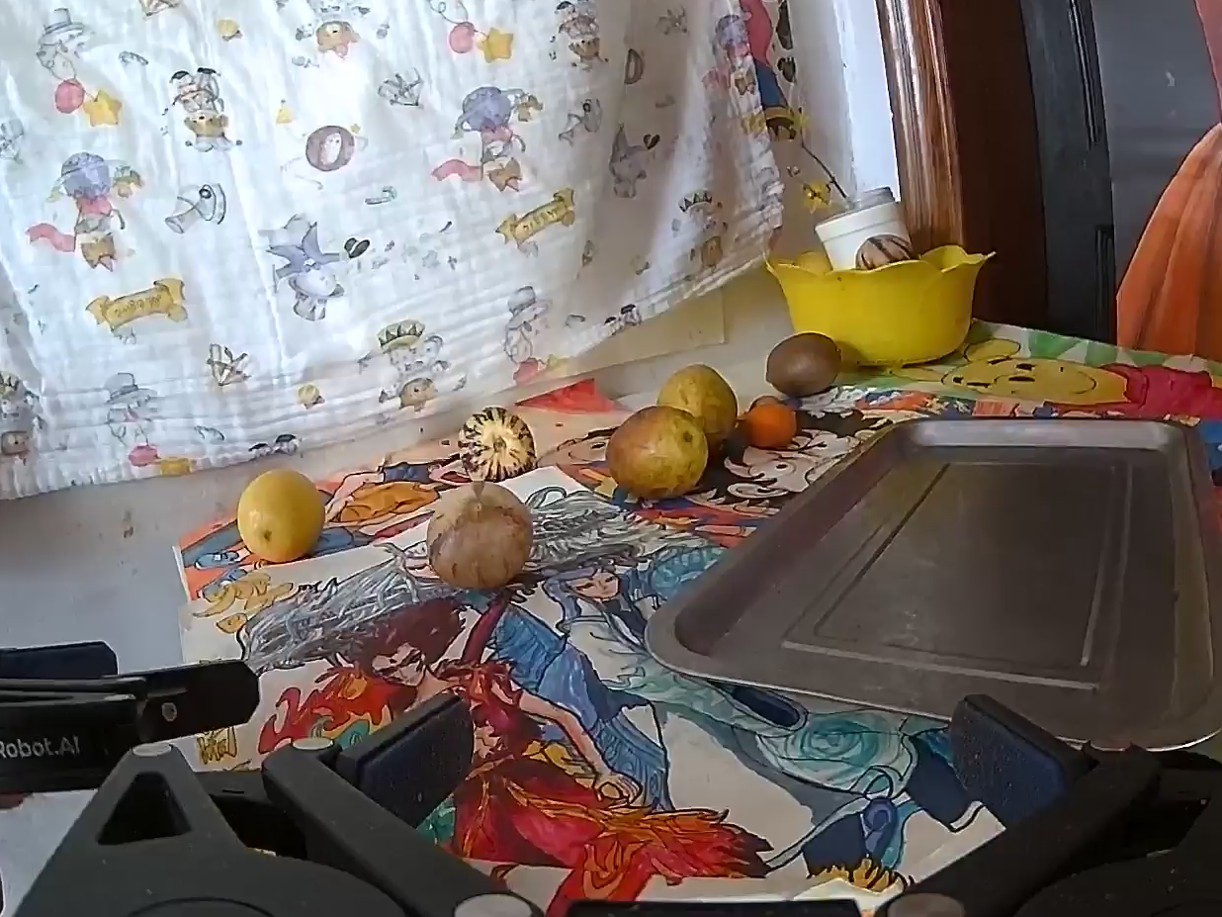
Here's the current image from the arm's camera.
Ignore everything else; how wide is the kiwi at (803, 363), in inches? 2.5 in
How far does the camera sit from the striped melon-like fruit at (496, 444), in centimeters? 45.0 cm
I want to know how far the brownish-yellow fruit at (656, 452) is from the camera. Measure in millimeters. 391 mm
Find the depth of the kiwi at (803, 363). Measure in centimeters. 58.3 cm
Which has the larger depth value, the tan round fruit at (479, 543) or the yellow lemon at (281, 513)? The yellow lemon
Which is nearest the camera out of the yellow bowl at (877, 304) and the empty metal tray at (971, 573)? The empty metal tray
